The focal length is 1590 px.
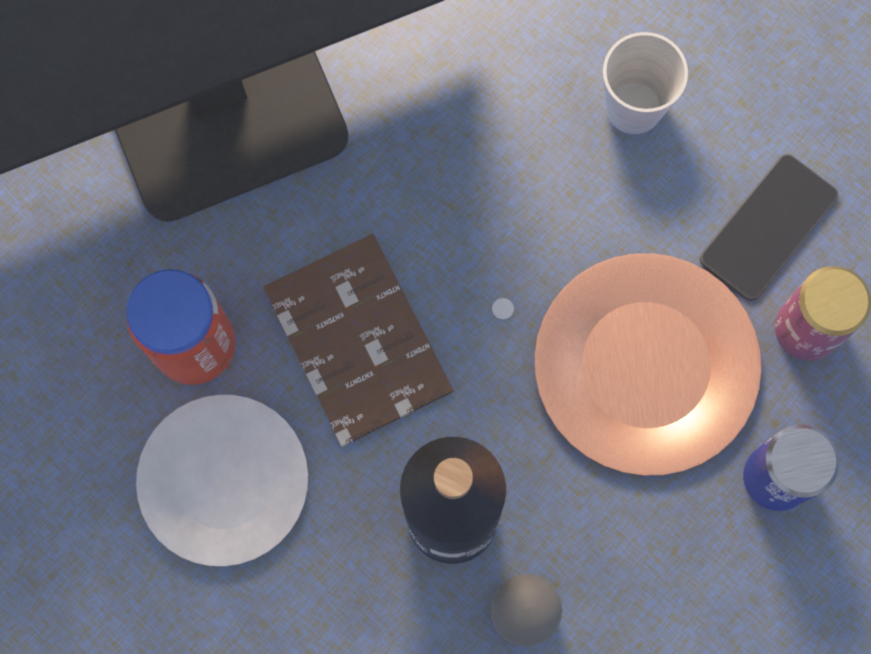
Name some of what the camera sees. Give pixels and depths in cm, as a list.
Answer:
- book (358, 339): 156.7 cm
- monitor (170, 63): 145.1 cm

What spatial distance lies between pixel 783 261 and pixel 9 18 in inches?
30.62

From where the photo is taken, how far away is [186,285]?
1.437 m

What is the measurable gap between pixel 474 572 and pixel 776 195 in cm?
48.3

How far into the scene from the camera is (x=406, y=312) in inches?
61.91

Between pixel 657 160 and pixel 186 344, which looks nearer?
pixel 186 344

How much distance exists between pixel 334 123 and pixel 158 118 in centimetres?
17.9

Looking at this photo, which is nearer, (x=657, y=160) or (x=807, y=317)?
(x=807, y=317)

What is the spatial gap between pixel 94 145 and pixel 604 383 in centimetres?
57.2

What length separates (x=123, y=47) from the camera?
1383mm

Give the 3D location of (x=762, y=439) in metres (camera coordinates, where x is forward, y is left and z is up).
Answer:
(1.552, -0.319, -0.110)

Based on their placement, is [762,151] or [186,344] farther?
[762,151]

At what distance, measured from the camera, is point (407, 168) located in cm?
161.6

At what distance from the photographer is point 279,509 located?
1530 millimetres

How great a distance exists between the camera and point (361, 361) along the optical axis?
5.125 ft

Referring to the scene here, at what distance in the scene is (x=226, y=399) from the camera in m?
1.549

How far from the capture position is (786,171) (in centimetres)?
160.3

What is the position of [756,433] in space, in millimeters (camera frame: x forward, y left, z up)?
(1553, -314, -104)
